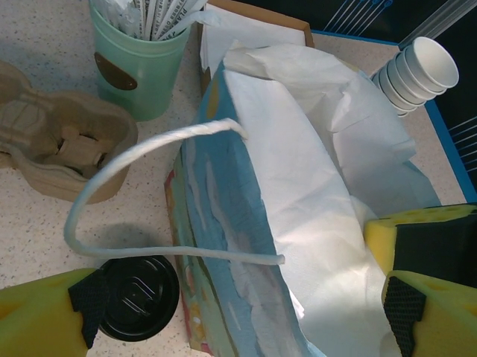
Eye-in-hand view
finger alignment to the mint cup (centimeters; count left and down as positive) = [12.2, -2.8]
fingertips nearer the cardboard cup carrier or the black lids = black lids
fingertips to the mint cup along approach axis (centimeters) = 27.9
